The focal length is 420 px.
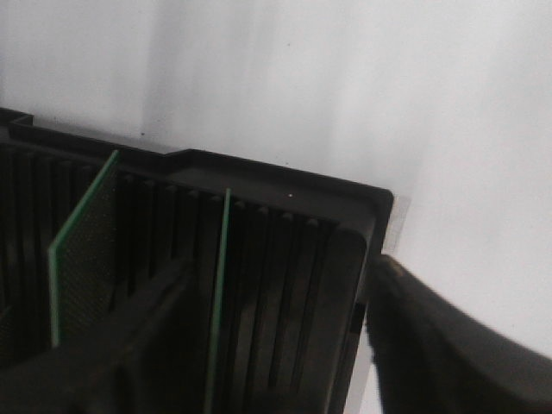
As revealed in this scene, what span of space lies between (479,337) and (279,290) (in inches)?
3.58

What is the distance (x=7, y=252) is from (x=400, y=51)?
191 mm

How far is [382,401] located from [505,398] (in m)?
0.06

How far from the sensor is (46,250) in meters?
0.19

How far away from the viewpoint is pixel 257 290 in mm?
164

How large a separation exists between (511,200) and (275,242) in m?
0.09

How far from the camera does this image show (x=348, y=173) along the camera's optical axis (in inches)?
7.06

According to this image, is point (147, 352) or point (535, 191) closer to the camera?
point (147, 352)

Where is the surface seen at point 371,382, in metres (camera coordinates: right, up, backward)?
(0.043, -0.088, -0.193)

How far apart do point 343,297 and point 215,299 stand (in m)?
0.05

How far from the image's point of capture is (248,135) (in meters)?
0.19

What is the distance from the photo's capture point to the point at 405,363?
0.10 metres

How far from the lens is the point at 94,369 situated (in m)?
0.07

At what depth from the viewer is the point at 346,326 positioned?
157 millimetres

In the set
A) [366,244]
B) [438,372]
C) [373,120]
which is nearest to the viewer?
[438,372]

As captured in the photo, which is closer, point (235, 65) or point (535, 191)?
point (535, 191)

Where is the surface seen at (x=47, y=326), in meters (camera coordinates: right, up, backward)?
(-0.106, -0.064, -0.197)

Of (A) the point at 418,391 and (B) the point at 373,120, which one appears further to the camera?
(B) the point at 373,120

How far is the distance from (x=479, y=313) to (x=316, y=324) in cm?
7.0

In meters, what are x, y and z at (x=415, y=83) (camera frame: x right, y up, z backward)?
(0.054, 0.041, -0.166)

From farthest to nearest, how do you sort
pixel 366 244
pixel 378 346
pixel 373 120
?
pixel 373 120 → pixel 366 244 → pixel 378 346

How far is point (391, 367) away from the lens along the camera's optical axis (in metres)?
0.11

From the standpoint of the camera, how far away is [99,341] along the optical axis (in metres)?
0.08
